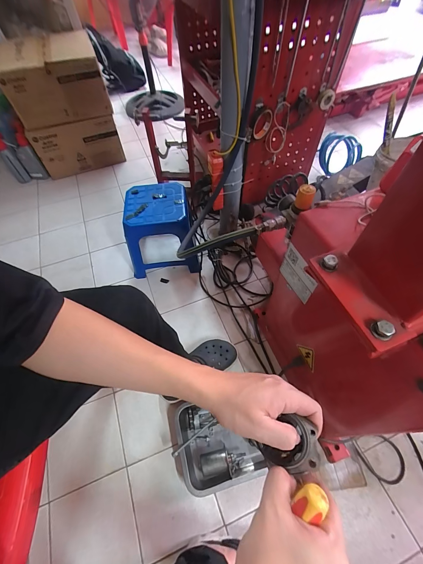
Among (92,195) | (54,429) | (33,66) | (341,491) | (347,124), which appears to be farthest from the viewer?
(347,124)

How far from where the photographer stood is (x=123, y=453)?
27.68 inches

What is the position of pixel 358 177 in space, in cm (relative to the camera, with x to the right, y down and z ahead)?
(45.4, -32.4, 78.0)

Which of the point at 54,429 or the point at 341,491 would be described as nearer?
the point at 54,429

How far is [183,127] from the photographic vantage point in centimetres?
161.3

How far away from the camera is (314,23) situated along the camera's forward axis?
66.1 cm

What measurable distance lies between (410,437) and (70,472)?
0.935 metres

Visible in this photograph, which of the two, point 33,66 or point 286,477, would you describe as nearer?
point 286,477

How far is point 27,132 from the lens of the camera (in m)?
1.233

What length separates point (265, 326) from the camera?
0.854 meters

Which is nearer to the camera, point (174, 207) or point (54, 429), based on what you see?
point (54, 429)

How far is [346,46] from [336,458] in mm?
1161

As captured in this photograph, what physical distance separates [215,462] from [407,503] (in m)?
0.486

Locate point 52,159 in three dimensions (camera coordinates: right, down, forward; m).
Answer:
(-0.849, -0.654, 1.347)

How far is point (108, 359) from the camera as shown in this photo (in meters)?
0.276

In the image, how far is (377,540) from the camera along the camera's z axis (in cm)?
59.5

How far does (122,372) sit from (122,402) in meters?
0.577

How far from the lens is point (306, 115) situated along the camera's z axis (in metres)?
0.883

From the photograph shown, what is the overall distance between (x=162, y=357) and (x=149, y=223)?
63.1cm

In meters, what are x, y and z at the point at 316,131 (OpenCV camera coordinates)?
(0.400, -0.575, 0.961)

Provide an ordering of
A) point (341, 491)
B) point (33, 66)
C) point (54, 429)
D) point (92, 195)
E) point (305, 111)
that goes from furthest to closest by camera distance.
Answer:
1. point (92, 195)
2. point (33, 66)
3. point (305, 111)
4. point (341, 491)
5. point (54, 429)

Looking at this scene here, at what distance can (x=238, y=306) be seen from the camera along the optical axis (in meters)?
0.924

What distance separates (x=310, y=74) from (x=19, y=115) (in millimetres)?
1285
